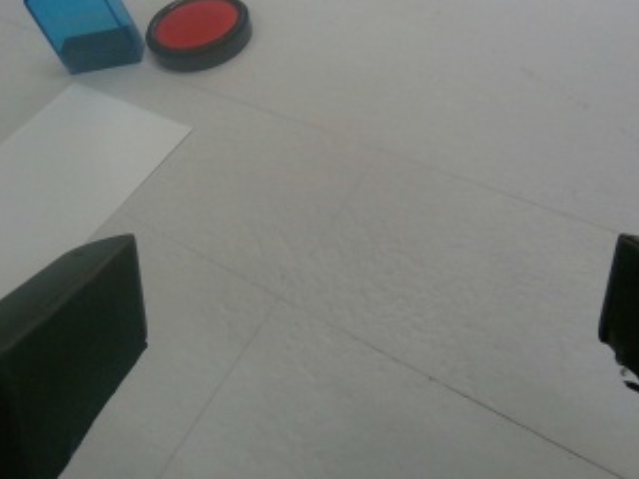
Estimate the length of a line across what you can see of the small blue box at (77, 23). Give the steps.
Actual size: about 5.1 cm
Edges: (49, 39), (120, 0)
Apparent size = sqrt((120 - 49)^2 + (39 - 0)^2) = 81 px
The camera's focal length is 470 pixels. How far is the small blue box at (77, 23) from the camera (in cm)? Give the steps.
Distance from the camera = focal length * actual size / apparent size = 470 * 5.1 / 81 = 29.6 cm
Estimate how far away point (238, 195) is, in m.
0.23
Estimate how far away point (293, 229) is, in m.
0.22
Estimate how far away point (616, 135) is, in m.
0.22
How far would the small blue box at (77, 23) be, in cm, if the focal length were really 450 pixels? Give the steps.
Distance from the camera = focal length * actual size / apparent size = 450 * 5.1 / 81 = 28.3 cm
